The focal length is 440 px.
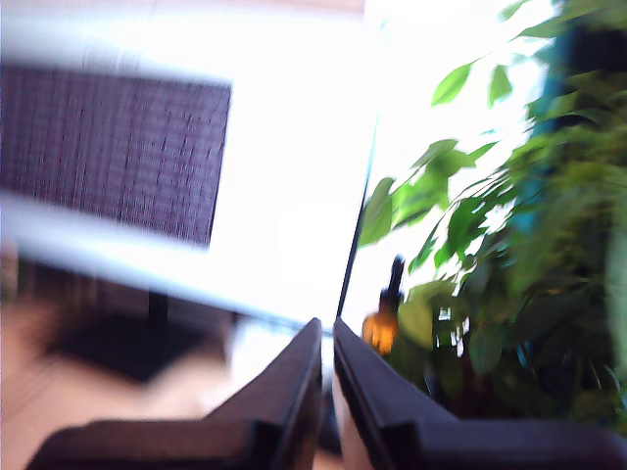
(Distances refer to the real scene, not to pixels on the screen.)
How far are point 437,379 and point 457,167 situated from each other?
230mm

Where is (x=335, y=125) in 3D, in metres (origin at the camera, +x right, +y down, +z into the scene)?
(0.016, -0.107, 0.434)

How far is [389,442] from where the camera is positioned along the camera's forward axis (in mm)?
67

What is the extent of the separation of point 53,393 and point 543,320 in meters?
0.503

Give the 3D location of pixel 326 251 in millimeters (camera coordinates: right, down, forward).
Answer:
(7, 16, 449)

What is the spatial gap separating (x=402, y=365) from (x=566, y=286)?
6.46 inches

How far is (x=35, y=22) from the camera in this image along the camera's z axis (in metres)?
0.512

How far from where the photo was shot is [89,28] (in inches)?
19.58

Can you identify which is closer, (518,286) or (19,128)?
(518,286)

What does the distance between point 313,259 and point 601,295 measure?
0.831 ft

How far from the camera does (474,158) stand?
0.498 m

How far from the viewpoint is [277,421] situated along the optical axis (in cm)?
7.5

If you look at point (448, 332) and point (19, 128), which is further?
point (19, 128)

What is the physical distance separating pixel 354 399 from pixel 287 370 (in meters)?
0.016

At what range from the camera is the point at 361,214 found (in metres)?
0.438

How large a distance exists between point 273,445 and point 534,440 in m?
0.035

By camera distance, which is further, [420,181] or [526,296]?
[420,181]

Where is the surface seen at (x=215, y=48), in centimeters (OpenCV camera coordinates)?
(-10.8, -19.3, 46.2)

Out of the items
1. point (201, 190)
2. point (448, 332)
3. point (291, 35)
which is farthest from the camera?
point (201, 190)

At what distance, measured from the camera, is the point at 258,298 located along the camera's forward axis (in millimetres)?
476

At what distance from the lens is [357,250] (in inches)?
17.51

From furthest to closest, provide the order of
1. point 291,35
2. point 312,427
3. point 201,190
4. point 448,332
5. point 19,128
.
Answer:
point 19,128 > point 201,190 > point 291,35 > point 448,332 > point 312,427

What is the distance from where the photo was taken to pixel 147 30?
48.0cm
